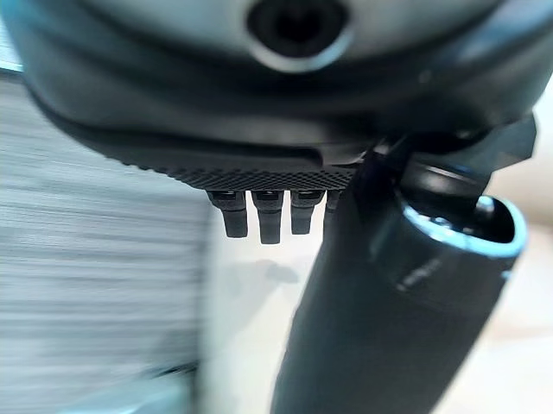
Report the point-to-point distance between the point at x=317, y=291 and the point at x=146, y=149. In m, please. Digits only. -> 0.061
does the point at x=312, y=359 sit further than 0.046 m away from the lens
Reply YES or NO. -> YES
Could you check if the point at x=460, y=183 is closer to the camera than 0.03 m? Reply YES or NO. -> NO
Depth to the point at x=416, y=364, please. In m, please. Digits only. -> 0.071
